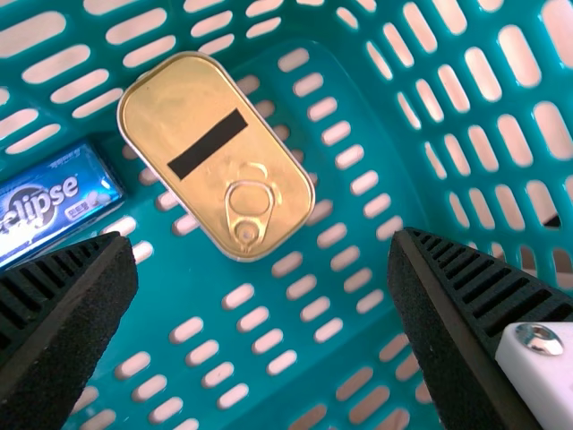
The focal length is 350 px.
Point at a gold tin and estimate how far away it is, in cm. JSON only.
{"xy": [205, 134], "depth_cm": 16.6}
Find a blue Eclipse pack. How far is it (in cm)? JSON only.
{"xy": [56, 200], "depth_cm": 17.8}
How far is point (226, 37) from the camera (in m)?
0.18
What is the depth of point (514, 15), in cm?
13.2
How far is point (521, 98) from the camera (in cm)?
14.8
